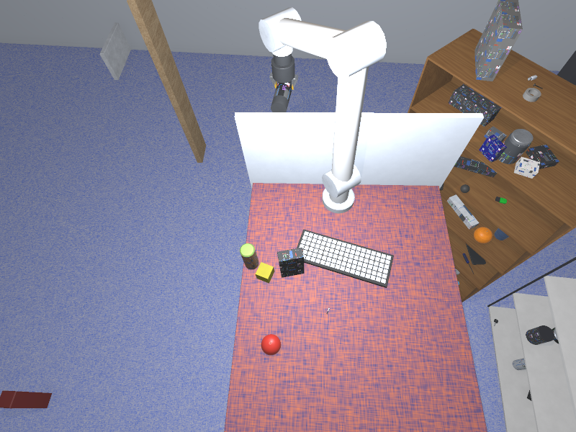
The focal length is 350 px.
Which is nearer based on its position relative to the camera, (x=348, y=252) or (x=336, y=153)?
(x=336, y=153)

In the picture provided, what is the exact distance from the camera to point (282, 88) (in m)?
1.286

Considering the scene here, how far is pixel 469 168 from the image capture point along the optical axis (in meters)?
1.661

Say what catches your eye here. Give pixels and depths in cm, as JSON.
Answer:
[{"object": "cube", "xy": [265, 272], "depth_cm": 124.9}, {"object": "bottle", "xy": [281, 97], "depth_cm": 126.5}, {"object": "can", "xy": [249, 256], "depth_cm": 119.5}, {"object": "keyboard", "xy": [346, 258], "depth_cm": 129.8}]

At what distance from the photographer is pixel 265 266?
1.259m

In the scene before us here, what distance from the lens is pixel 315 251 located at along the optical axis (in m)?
1.316

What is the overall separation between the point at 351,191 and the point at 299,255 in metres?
0.415

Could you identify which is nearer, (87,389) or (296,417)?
(296,417)

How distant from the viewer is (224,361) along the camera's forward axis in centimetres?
201.5

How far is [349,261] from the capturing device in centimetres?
129.1

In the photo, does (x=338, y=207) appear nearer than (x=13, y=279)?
Yes

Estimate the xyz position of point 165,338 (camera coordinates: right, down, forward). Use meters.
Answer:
(-0.744, 0.740, 2.094)

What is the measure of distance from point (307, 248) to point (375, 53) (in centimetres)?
72.5

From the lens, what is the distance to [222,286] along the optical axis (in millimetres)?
2236

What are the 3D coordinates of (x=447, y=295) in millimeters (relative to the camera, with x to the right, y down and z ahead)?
(569, 284, 1232)

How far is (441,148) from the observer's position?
4.106ft

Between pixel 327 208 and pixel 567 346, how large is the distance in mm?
1175

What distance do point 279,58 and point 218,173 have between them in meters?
1.590
